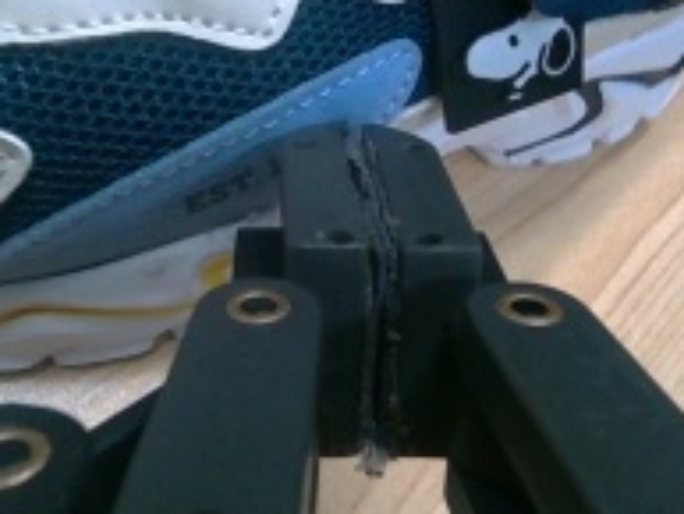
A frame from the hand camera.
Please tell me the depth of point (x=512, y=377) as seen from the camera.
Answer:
68 millimetres
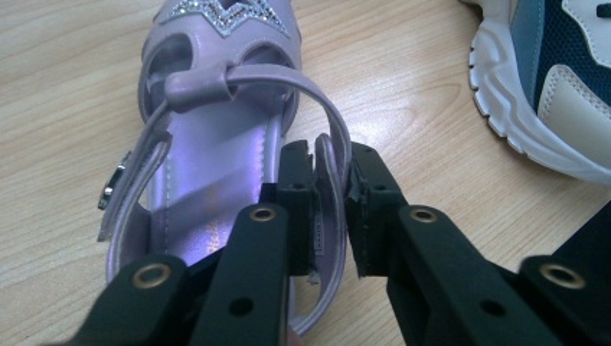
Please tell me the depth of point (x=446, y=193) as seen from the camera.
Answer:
159 millimetres
